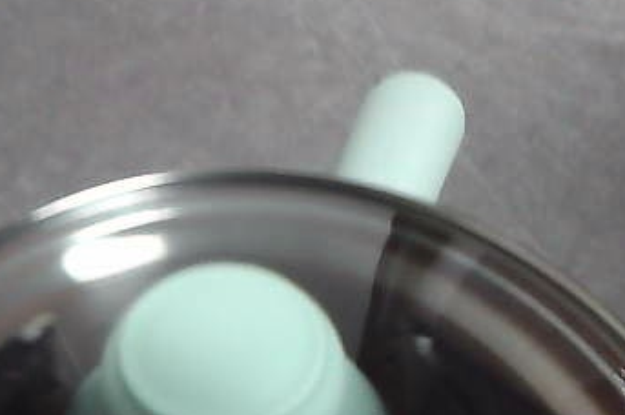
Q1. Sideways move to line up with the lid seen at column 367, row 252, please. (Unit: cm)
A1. 2.6 cm to the right or so.

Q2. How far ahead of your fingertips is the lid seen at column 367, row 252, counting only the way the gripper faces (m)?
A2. Still 0.037 m.

